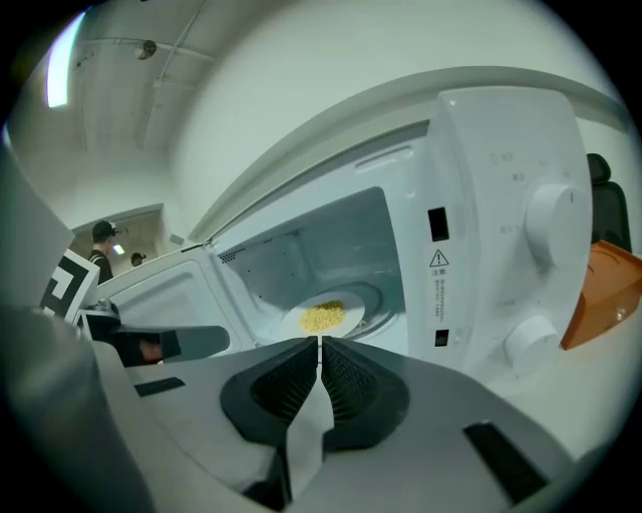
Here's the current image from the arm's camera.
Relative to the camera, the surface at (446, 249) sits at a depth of 8.9 cm.
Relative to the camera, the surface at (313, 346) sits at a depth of 9.7 cm.
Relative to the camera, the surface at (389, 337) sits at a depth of 18.2 cm.
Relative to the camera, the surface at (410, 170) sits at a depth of 8.4 cm.
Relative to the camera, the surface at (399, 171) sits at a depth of 8.7 cm.
